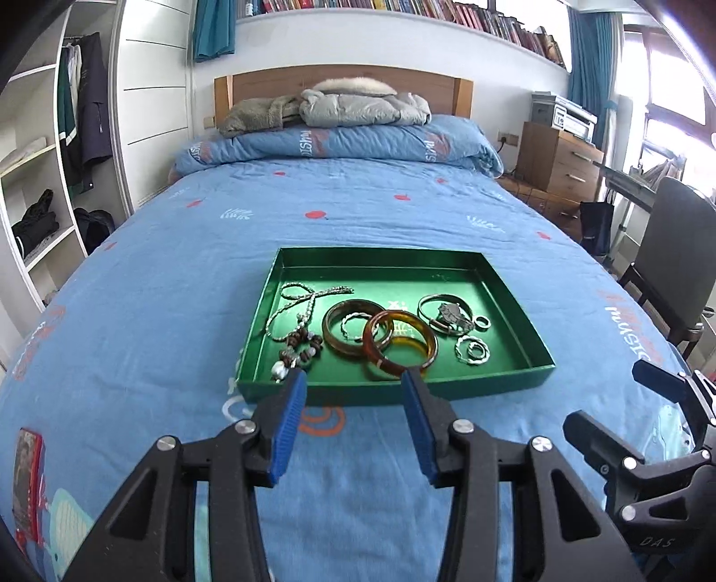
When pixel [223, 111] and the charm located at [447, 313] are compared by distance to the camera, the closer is the charm located at [447, 313].
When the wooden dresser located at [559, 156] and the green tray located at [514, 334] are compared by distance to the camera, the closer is the green tray.
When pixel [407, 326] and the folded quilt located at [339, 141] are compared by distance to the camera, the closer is pixel [407, 326].
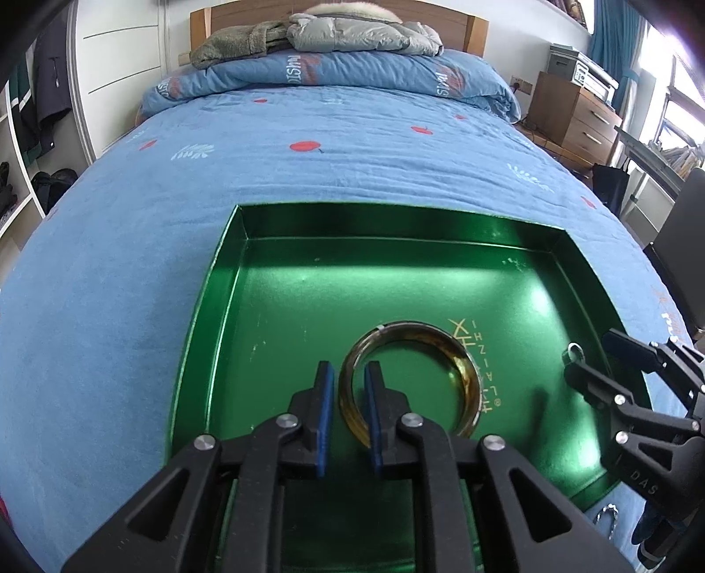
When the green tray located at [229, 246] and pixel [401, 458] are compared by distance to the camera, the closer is pixel [401, 458].
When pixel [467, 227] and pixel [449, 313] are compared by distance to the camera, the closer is pixel [449, 313].
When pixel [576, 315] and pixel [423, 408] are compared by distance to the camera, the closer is pixel [423, 408].
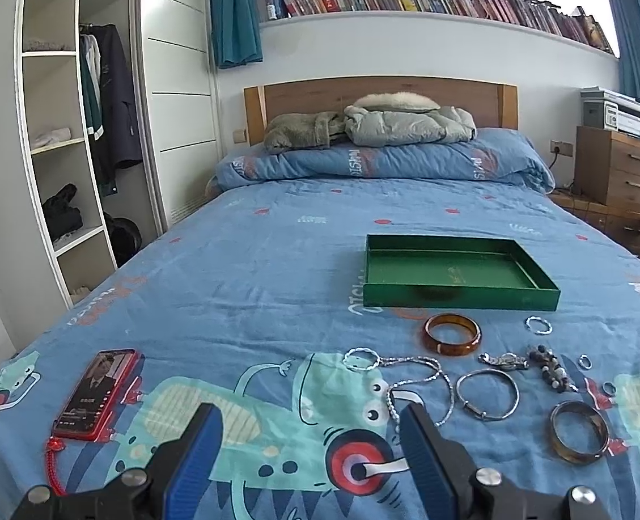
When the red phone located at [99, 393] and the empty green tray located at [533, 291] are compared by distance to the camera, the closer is the red phone.
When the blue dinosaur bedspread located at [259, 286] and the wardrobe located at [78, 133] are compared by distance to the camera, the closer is the blue dinosaur bedspread.
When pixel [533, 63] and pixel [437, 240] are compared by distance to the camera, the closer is pixel [437, 240].
